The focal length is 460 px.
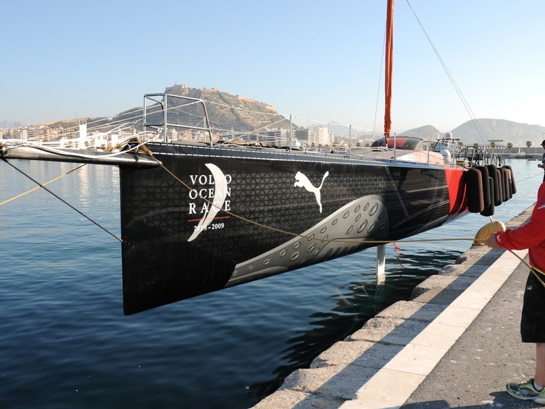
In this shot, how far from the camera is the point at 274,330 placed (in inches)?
284

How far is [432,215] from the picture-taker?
998cm

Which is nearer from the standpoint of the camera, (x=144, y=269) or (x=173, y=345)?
(x=144, y=269)

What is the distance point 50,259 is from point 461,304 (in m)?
10.9

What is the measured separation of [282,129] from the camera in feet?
24.4

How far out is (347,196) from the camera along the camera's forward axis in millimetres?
7173

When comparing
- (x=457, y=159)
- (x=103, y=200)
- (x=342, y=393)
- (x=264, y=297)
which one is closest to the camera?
(x=342, y=393)

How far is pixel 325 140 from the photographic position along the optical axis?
8.31 meters

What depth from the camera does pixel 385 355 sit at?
4405 millimetres

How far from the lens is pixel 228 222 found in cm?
576

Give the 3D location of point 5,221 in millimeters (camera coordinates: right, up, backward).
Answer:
(-11014, -699, -19623)

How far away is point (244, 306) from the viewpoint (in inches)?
331

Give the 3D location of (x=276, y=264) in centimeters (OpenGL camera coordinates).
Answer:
(5, -85, -652)

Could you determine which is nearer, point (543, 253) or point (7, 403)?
point (543, 253)

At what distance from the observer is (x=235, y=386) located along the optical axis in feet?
17.7

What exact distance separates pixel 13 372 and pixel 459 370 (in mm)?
5307

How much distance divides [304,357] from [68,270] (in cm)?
742

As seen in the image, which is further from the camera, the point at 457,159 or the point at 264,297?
the point at 457,159

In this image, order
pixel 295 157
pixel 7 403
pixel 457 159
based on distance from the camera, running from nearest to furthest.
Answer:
1. pixel 7 403
2. pixel 295 157
3. pixel 457 159

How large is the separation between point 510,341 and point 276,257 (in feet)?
10.2

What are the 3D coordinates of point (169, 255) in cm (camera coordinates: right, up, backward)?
(-118, -58, -537)

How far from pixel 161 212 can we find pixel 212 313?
332cm

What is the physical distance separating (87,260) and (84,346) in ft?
20.5
